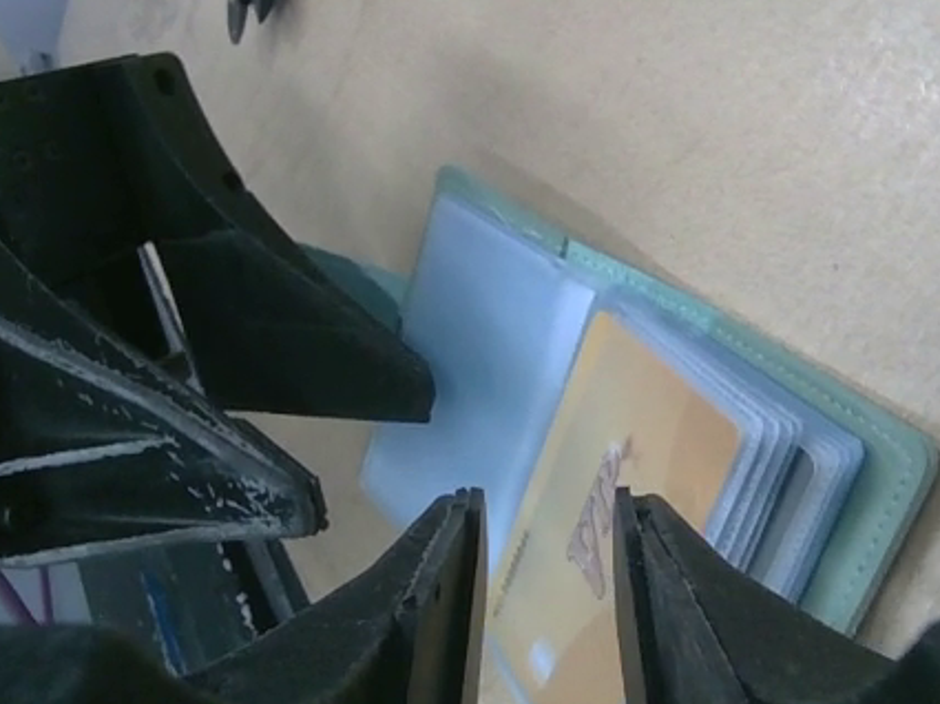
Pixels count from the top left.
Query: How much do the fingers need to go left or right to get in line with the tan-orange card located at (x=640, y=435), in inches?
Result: right: 0.7
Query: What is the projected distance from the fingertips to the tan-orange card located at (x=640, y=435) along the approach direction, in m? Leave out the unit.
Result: 0.043
